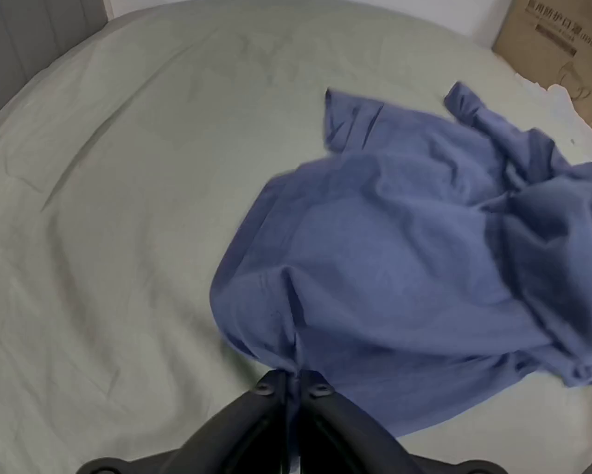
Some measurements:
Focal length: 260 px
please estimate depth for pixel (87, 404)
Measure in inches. roughly 3.6 inches
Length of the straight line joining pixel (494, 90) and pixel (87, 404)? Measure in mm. roughly 679 millimetres
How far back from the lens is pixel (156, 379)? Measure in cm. roughly 10.7 centimetres
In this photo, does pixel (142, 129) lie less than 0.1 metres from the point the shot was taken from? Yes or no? no
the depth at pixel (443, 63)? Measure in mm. roughly 372 millimetres
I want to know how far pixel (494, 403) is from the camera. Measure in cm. roughly 11.3 centimetres
